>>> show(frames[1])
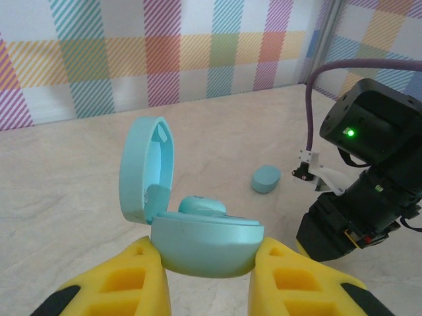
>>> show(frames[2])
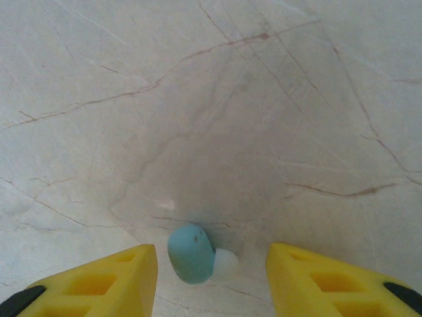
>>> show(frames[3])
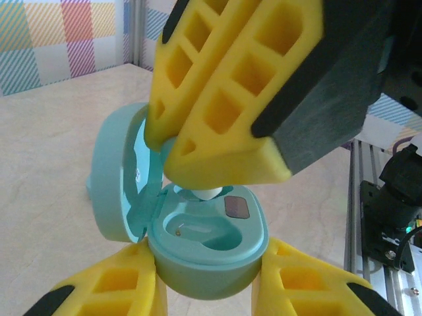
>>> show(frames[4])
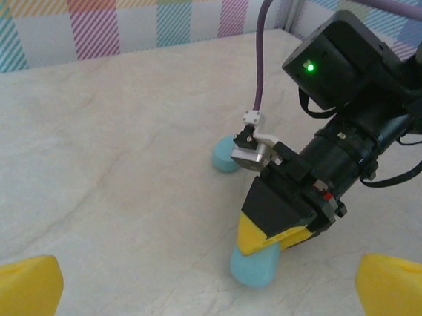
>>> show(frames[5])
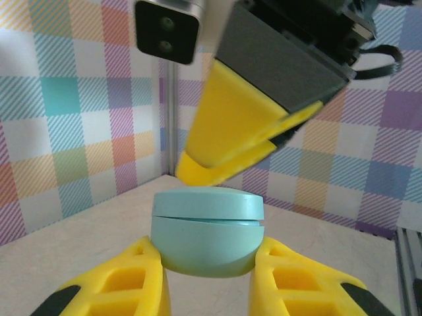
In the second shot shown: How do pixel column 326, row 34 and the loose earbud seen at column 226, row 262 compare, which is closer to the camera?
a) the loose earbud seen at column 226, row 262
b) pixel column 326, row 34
b
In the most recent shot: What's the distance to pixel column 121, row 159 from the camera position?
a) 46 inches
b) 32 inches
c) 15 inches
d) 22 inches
b
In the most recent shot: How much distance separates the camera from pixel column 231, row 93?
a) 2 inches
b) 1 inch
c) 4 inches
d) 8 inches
c
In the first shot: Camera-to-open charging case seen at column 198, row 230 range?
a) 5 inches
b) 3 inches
b
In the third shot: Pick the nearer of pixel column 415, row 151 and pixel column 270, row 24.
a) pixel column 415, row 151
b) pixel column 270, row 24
b
